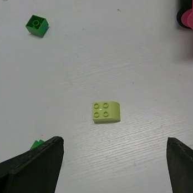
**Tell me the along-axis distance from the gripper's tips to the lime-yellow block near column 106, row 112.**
About 16.3 centimetres

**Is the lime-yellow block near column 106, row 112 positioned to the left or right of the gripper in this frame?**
Left

